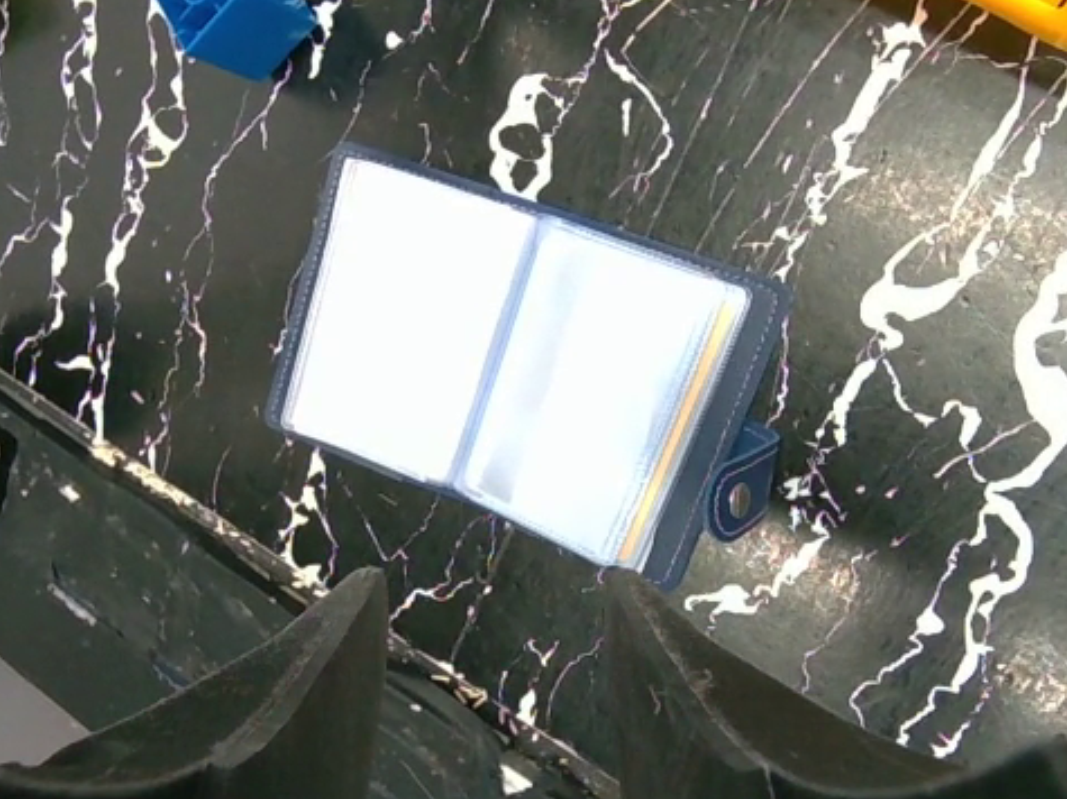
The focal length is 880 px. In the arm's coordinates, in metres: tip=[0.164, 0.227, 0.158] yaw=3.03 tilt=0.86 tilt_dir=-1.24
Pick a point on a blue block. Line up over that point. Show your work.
Blue block: pixel (239, 14)
Spot straight below the gripper: (694, 494)
Gap right in the image ≈ -0.144 m
Gap up in the image ≈ 0.153 m
Image right, in the arm's axes = (cos(yaw), sin(yaw)) = (cos(3.03), sin(3.03)) = (-0.994, 0.111)
Image up, in the arm's axes = (-sin(yaw), cos(yaw)) = (-0.111, -0.994)
Move = gap right · image right + gap up · image up = -0.144 · (-0.994, 0.111) + 0.153 · (-0.111, -0.994) = (0.126, -0.168) m
Goal = tip + move = (0.164, 0.227) + (0.126, -0.168) = (0.290, 0.059) m
Distance to move = √(0.126² + (-0.168)²) = 0.210 m
Already lined up (within 0.02 m)? 0.210 ≥ 0.02, so no
